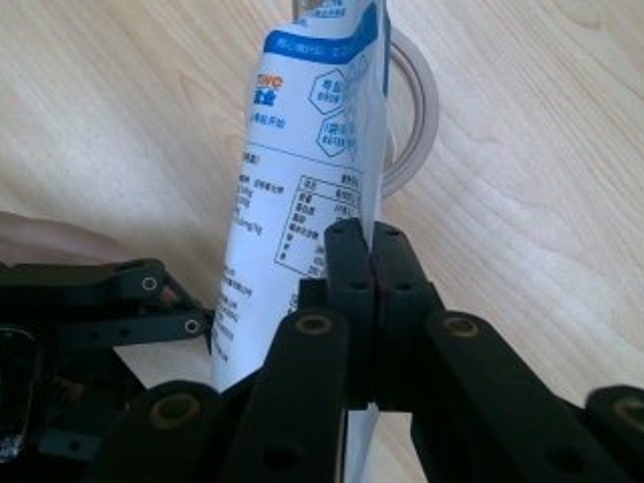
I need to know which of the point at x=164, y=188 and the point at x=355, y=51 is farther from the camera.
The point at x=164, y=188.
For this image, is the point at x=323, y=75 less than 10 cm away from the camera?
Nope.
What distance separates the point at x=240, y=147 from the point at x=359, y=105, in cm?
Around 15.8 cm.
